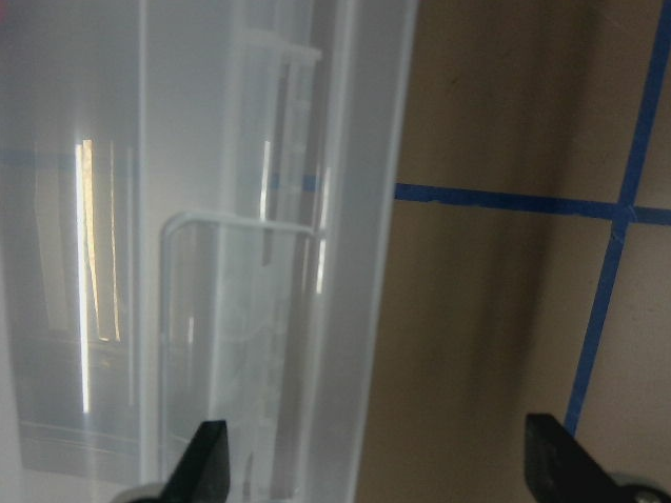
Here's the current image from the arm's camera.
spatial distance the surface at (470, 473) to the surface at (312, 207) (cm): 22
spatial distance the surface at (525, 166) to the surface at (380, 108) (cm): 9
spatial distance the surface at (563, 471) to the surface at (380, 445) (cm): 24
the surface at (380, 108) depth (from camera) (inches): 11
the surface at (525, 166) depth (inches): 11
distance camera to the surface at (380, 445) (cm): 34
